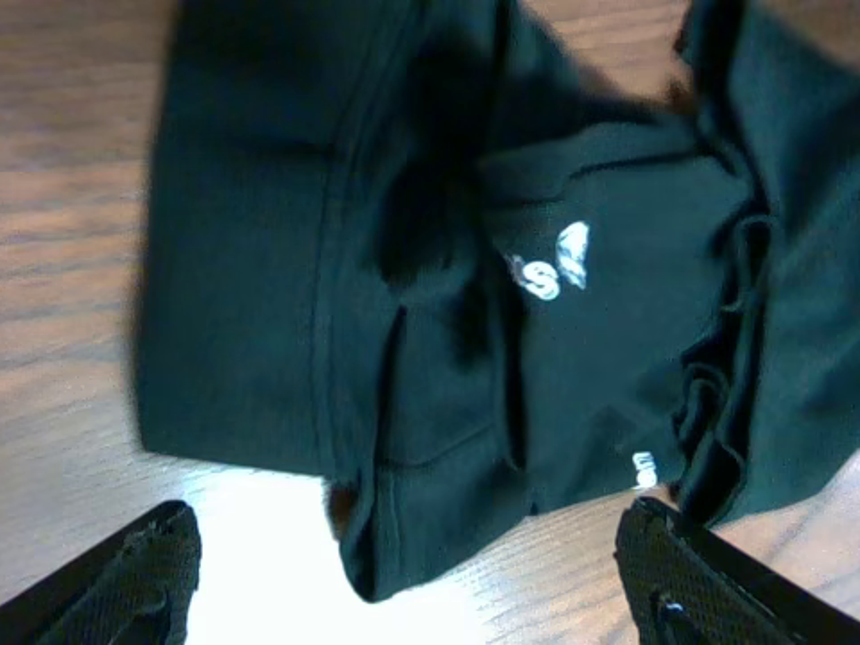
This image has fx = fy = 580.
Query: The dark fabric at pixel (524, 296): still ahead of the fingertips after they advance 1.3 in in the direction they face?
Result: yep
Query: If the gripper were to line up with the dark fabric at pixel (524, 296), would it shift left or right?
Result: right
